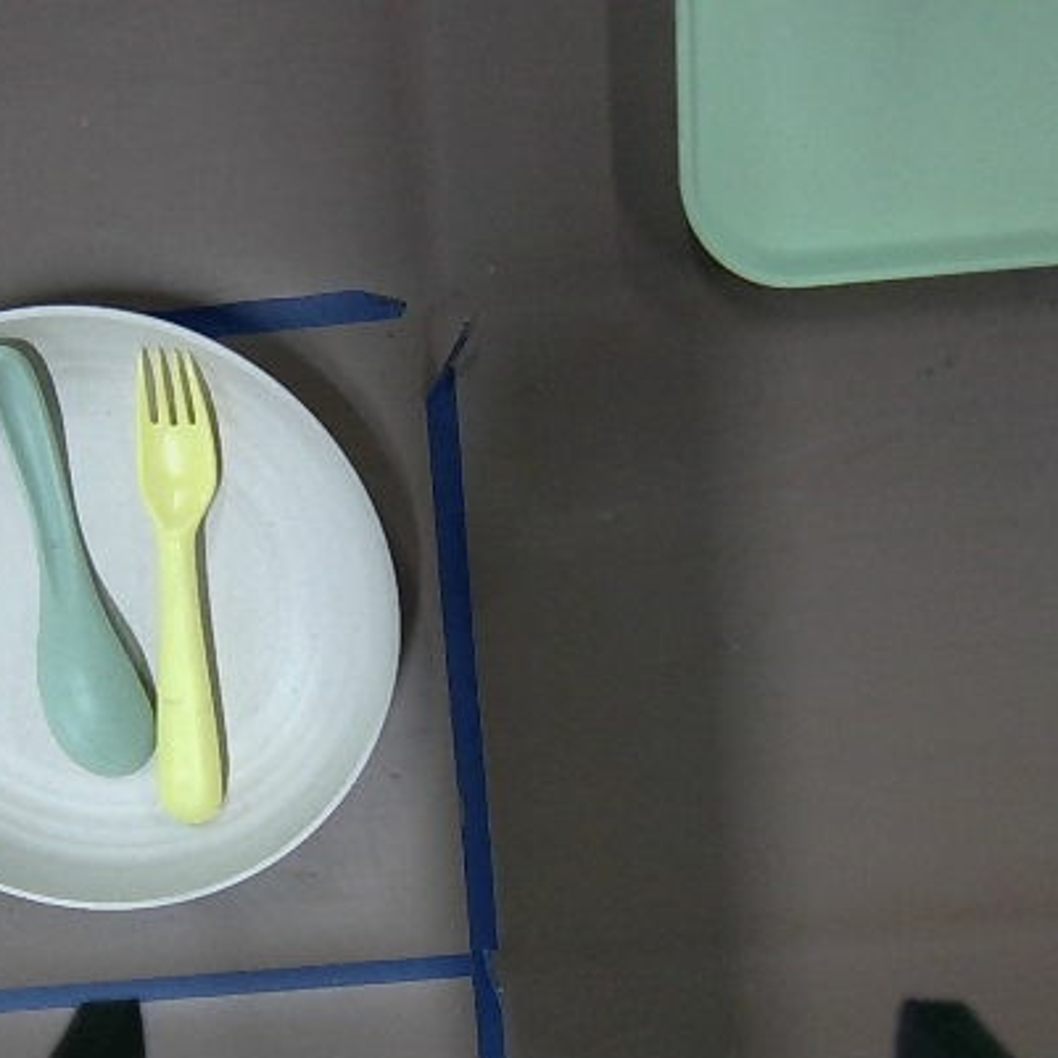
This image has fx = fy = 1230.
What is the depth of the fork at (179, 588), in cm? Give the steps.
Physical size ≈ 15.9 cm
Opposite edges: (176, 351), (183, 818)
Apparent size = √((183 - 176)² + (818 - 351)²) = 467 px
Depth = focal length × physical size / apparent size = 1230 × 15.9 / 467 = 41.9 cm
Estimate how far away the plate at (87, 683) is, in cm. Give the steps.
Physical size ≈ 20.4 cm
Opposite edges: (87, 310), (87, 906)
Apparent size = 906 - 310 = 596 px
Depth = focal length × physical size / apparent size = 1230 × 20.4 / 596 = 42.1 cm
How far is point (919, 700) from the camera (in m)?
0.428
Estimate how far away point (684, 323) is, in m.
0.391
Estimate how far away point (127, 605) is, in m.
0.423
